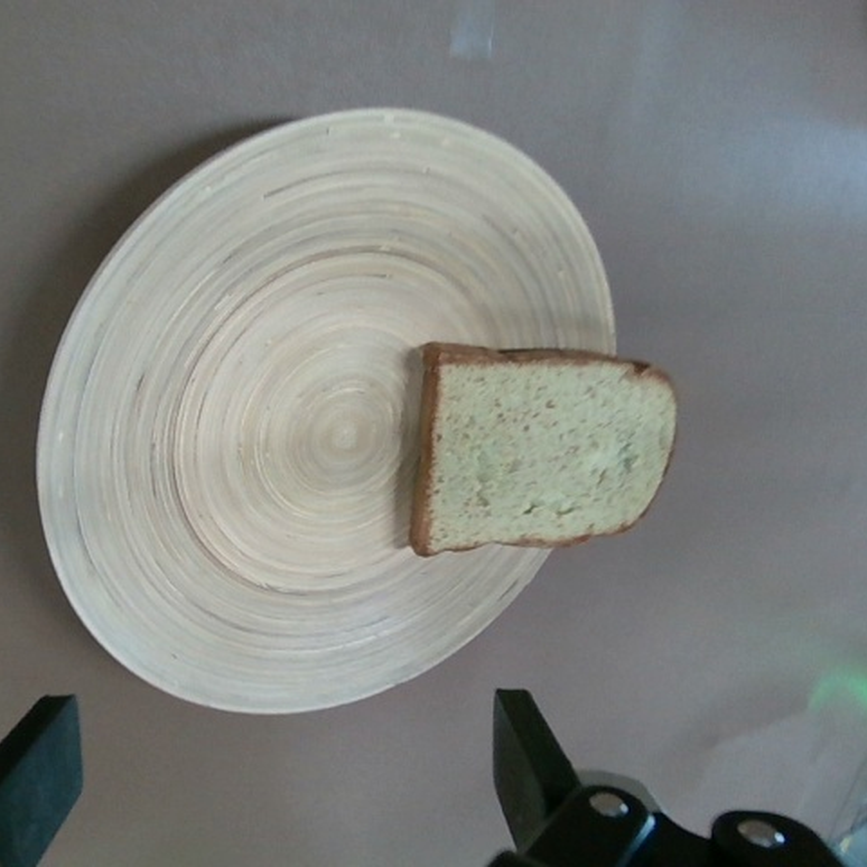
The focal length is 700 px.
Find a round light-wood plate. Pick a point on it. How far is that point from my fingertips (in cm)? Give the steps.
Where the fingertips would meet: at (290, 706), depth: about 16.4 cm
Round light-wood plate: at (239, 452), depth: about 33.6 cm
Ahead = object depth - fingertip depth = 33.6 - 16.4 = 17.2 cm
Right of the fingertips: about -3.5 cm
Down from the fingertips: about -5.7 cm
Straight-line distance = sqrt(ahead^2 + right^2 + down^2) = sqrt(17.2^2 + (-3.5)^2 + (-5.7)^2) = 18.5 cm
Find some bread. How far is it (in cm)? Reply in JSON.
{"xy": [540, 448], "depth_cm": 37.2}
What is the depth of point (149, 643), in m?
0.32
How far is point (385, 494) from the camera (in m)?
0.39
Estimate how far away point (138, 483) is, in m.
0.31
